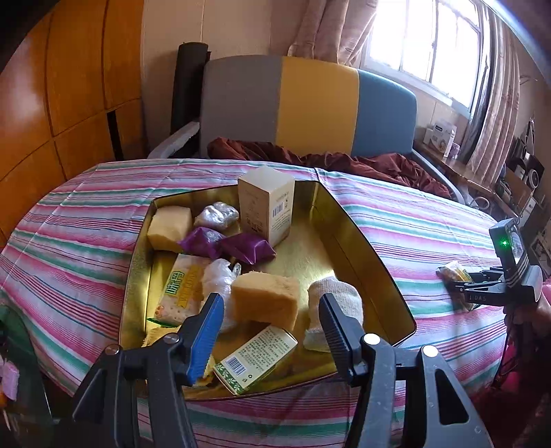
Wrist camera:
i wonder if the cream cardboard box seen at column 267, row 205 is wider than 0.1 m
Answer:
Nope.
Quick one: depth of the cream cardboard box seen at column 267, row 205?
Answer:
About 0.236 m.
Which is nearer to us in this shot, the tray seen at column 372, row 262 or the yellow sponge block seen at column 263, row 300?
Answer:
The yellow sponge block.
